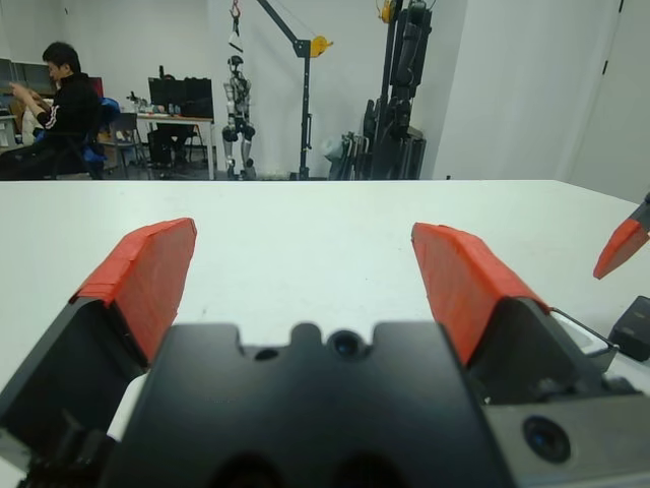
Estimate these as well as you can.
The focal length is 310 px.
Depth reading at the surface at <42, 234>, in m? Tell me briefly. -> About 0.33m.
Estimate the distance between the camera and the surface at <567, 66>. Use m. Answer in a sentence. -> It's about 1.80m away.
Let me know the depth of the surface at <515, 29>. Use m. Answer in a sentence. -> It's 1.73m away.
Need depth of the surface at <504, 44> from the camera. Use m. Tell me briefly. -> Around 1.77m.
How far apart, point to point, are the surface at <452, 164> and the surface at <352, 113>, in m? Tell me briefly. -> Just about 0.78m.
